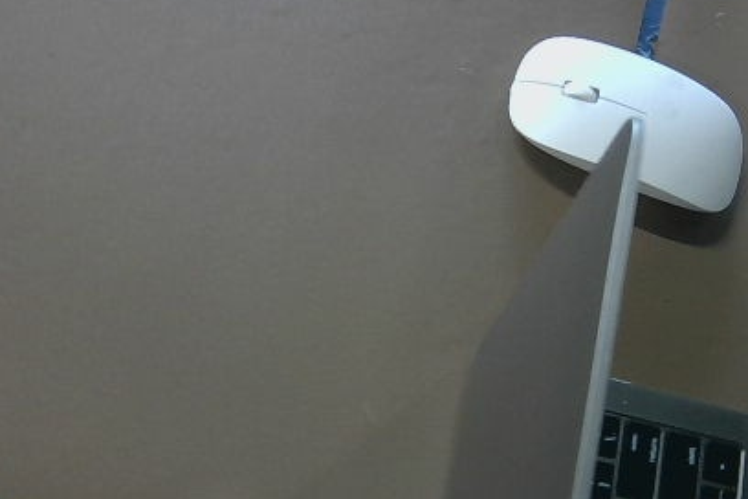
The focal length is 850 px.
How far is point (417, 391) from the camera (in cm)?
33.4
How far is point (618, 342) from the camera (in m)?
0.36
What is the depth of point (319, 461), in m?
0.32
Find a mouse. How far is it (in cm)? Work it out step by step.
Pixel: (576, 92)
Edges: (515, 72), (741, 164)
Size in pixels = √((741 − 515)² + (164 − 72)²) = 244 px
True size ≈ 10.9 cm
Depth = focal length × true size ÷ size in pixels = 850 × 10.9 ÷ 244 = 38.0 cm
